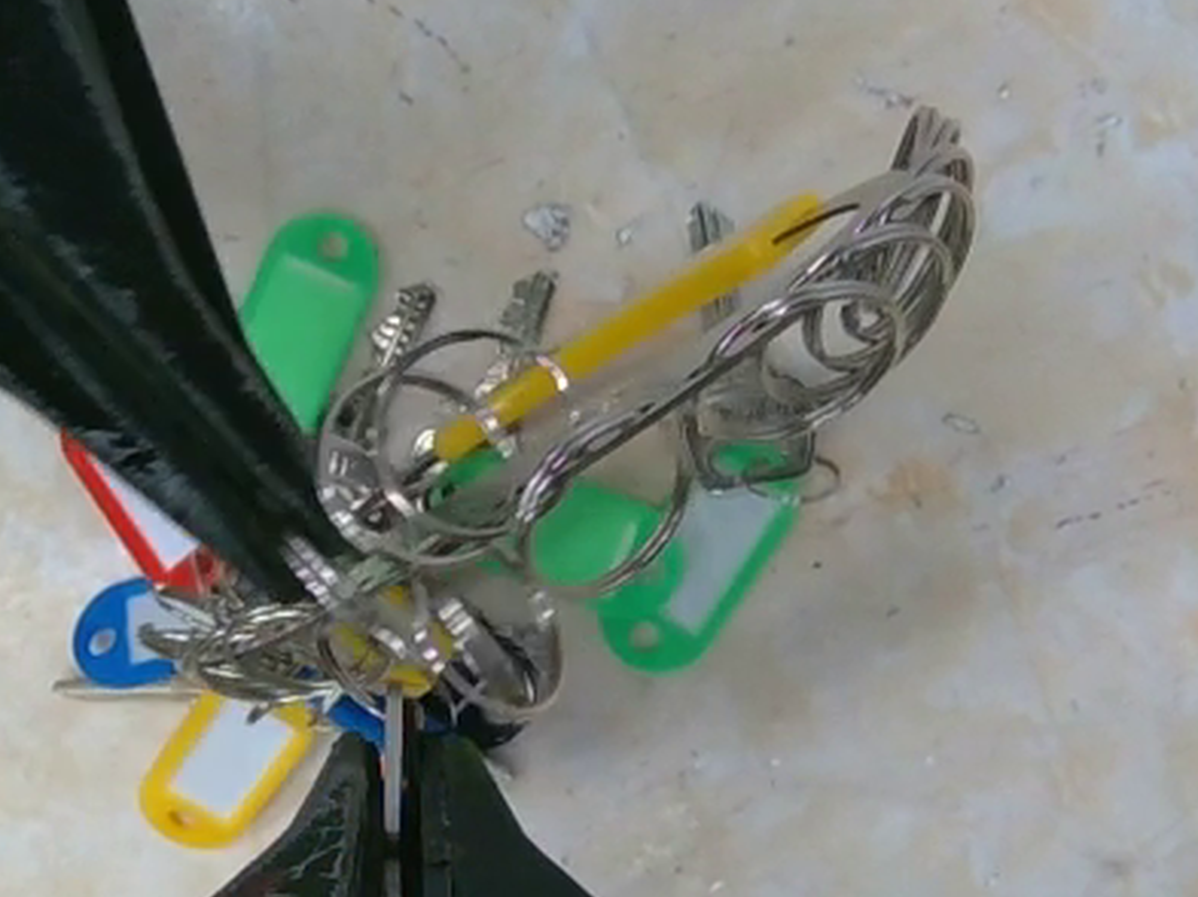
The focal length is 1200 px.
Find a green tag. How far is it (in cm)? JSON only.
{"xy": [312, 294], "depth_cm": 22.6}
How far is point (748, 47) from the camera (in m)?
0.22
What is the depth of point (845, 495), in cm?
22.4
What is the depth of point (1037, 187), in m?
0.21
